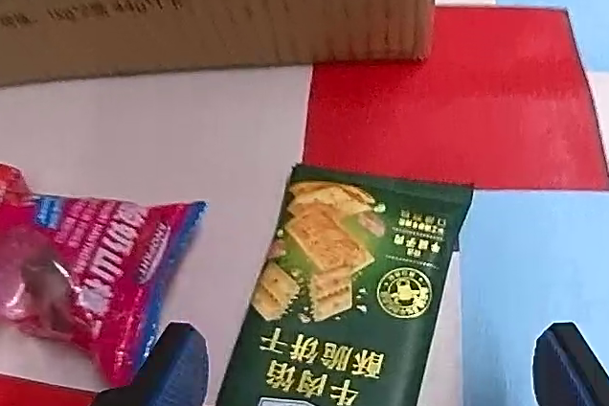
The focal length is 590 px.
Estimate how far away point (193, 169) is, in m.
0.181
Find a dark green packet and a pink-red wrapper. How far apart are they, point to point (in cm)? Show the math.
Dark green packet: pixel (327, 365), depth ≈ 13.5 cm
Pink-red wrapper: pixel (61, 265), depth ≈ 13.5 cm
Gap in the image plane ≈ 7.2 cm
Depth gap = 13.5 − 13.5 = 0.0 cm
Distance = √(gap in the image plane² + depth gap²) = √(7.2² + 0.0²) = 7.2 cm
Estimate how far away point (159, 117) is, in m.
0.194
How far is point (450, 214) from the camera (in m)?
0.162
